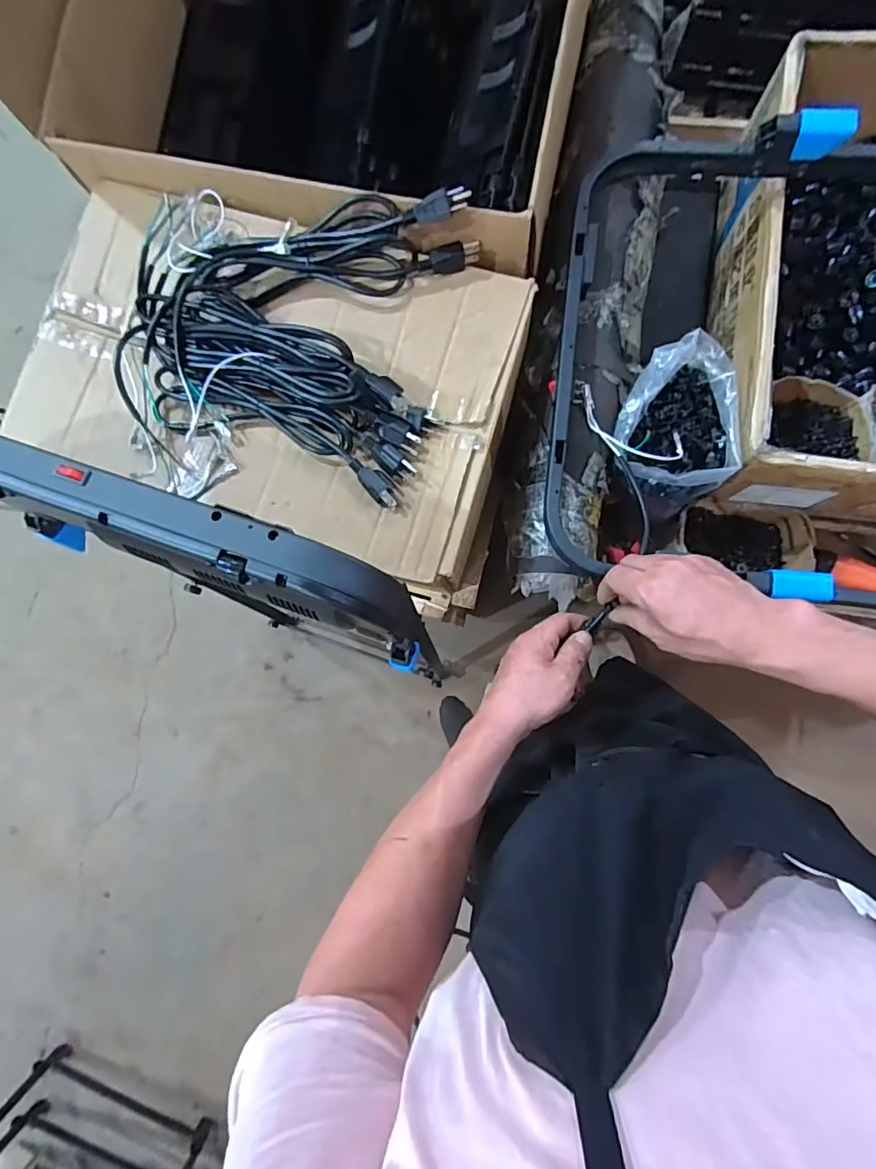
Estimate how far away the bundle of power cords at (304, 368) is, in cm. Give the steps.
Edges: (140, 259), (476, 259)
True span ≈ 36.2 cm
Span in the image = 476 - 140 = 336 px
Focal length ≈ 510 px
Distance = focal length * true span / span in the image = 510 * 36.2 / 336 = 54.9 cm
